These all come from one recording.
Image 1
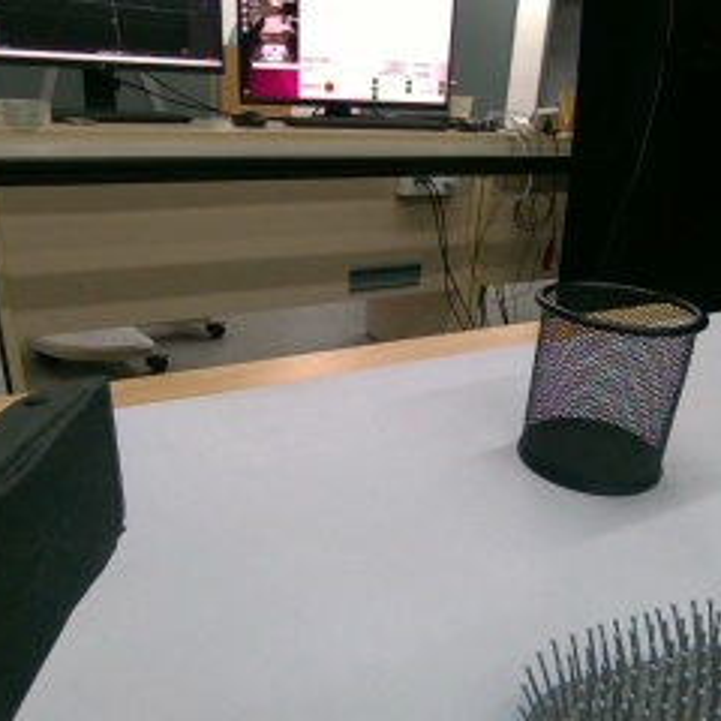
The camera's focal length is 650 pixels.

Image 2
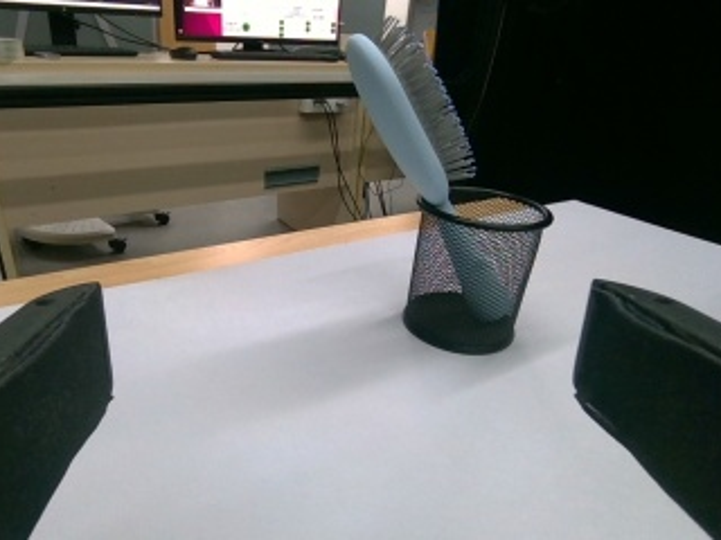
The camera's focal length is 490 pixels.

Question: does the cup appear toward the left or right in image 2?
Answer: Right.

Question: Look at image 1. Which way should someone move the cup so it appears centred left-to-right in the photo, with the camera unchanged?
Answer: Left.

